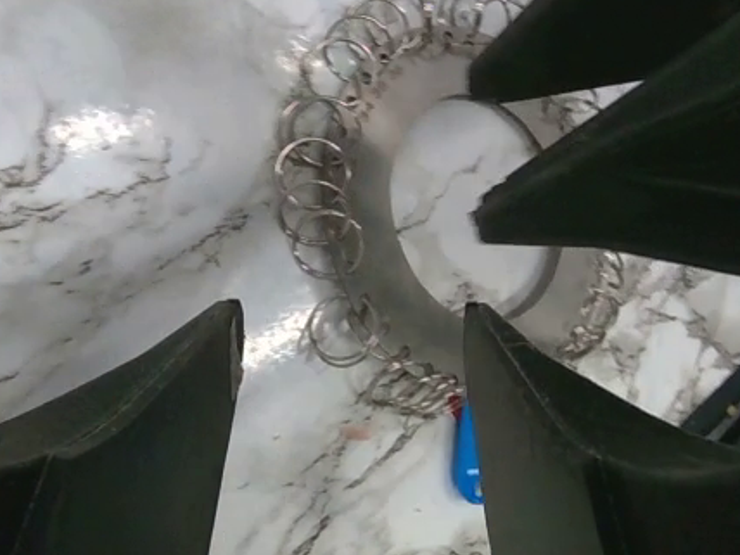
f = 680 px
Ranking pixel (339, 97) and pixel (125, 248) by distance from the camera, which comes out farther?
Pixel (339, 97).
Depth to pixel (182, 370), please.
4.1 inches.
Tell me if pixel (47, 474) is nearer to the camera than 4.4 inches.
Yep.
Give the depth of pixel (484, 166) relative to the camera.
10.4 inches.
